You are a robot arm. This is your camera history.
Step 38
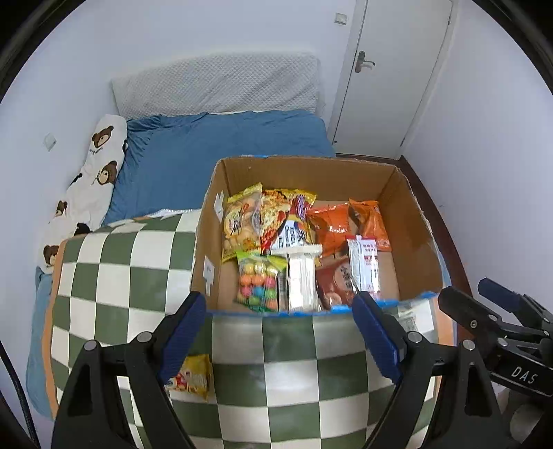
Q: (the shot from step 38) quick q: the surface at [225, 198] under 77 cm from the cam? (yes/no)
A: yes
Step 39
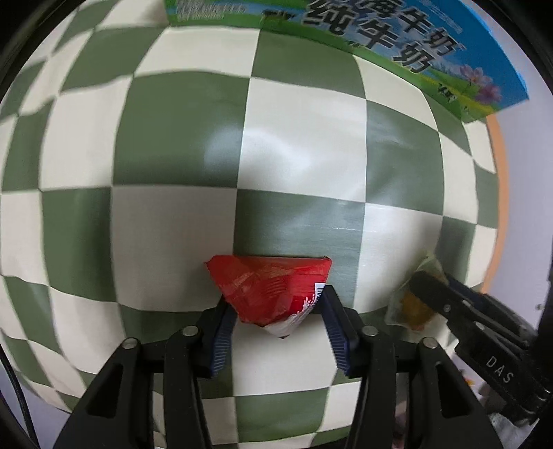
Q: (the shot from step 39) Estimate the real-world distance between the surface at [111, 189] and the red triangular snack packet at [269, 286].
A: 11.4 cm
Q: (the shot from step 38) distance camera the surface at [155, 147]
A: 102.2 cm
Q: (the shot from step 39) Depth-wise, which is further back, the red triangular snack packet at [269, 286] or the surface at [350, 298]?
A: the surface at [350, 298]
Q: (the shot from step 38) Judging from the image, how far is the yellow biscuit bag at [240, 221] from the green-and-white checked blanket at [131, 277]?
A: 21.6 cm
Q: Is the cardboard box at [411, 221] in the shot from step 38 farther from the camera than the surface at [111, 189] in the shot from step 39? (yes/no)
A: yes
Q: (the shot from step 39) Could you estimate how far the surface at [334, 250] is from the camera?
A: 13.6 cm
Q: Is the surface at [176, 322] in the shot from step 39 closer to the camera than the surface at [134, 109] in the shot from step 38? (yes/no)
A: yes
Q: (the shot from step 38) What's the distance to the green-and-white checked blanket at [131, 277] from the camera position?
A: 29.7 cm
